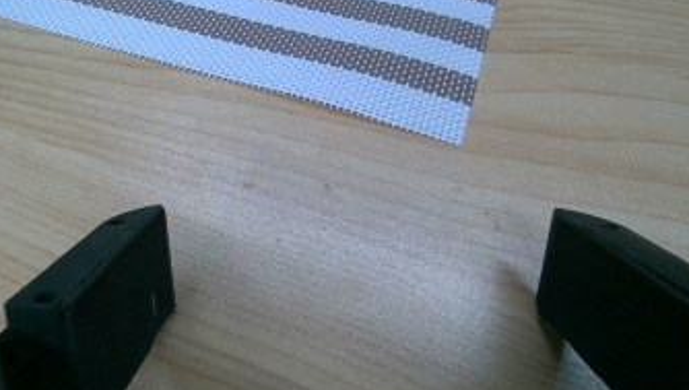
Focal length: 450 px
(1) I wonder if the surface at (461, 269) is further away from the camera than the surface at (395, 75).
Solution: no
(2) Depth of the surface at (42, 199) from the viewer? A rough figure will do.
Solution: 0.11 m
(3) Tell me the distance between the surface at (444, 178) and the surface at (599, 137). A rough figure will do.
Solution: 0.05 m
(4) Has the surface at (665, 188) got more than 0.16 m of space between it and the camera?
Solution: no
(5) What distance is the surface at (29, 31) from the camera at? A rough figure will do.
Solution: 0.14 m
